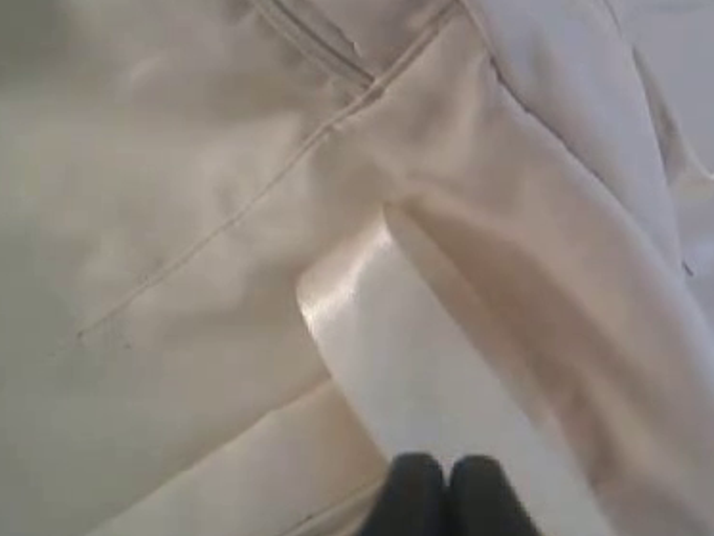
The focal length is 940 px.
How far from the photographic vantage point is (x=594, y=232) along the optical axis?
0.799 feet

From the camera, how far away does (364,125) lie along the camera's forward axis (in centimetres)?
27.0

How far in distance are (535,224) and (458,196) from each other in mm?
25

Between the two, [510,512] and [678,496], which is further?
[678,496]

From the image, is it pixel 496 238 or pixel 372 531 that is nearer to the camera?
pixel 372 531

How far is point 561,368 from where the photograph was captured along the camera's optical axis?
0.286m

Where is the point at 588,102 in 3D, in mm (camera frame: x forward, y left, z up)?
(237, -59, 42)

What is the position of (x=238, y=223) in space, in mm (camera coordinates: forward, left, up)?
(310, 38, 15)

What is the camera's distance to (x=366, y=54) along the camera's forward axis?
24.2cm

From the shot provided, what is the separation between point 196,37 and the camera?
0.281 metres

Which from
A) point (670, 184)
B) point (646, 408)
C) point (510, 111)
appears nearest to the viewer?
point (510, 111)

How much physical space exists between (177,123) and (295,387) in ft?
0.308

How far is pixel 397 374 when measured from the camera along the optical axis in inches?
10.47

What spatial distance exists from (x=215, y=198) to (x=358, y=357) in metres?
0.080

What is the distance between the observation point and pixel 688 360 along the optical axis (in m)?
0.259

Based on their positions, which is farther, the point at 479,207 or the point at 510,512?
the point at 479,207

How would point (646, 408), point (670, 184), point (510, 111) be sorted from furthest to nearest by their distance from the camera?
point (670, 184), point (646, 408), point (510, 111)

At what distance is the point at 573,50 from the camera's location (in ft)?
0.774

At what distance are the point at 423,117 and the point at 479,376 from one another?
0.240 ft

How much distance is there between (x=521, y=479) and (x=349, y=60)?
0.124m

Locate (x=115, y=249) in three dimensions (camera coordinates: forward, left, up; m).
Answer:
(0.347, 0.086, 0.006)

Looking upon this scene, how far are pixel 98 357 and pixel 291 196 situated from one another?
99mm

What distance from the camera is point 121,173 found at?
338 millimetres
